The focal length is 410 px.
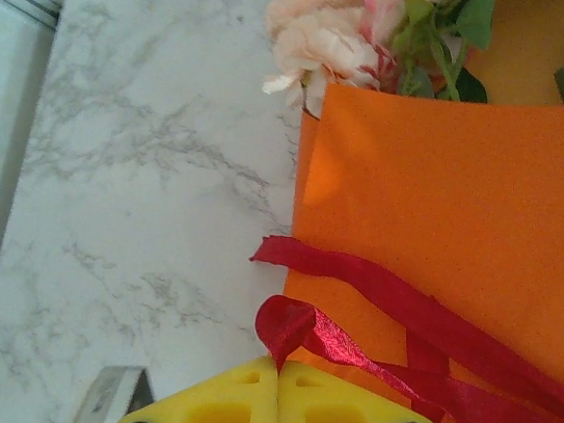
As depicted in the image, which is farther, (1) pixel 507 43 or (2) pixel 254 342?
(2) pixel 254 342

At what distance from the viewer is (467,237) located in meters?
0.20

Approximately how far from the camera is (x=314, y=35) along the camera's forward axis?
23.3cm

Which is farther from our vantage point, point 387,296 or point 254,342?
point 254,342

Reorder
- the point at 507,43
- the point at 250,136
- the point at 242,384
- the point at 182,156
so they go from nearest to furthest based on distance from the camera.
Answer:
the point at 242,384 < the point at 507,43 < the point at 250,136 < the point at 182,156

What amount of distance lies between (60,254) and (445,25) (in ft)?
1.38

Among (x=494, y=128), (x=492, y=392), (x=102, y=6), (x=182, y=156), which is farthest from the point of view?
(x=102, y=6)

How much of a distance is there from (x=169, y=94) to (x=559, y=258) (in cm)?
34.0

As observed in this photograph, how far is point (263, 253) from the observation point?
279 mm

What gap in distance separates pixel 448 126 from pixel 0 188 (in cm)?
61.0

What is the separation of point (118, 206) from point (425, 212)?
0.30 meters

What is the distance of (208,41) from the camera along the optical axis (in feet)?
1.24

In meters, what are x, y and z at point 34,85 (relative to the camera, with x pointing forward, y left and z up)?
(0.604, 0.369, 0.187)

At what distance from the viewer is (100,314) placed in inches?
15.13

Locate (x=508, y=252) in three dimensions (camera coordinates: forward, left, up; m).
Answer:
(0.191, -0.106, -0.019)

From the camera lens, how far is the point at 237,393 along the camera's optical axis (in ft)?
0.24

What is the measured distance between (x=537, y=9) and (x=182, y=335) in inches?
12.55

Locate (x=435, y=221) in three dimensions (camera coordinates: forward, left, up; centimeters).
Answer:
(21.2, -7.9, -0.5)

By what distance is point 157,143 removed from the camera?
38.8cm

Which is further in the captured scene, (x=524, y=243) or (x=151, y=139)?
(x=151, y=139)

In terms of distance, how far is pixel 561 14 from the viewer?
0.22m

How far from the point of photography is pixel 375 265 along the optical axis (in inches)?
8.45

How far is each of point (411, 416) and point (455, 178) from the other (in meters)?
0.17
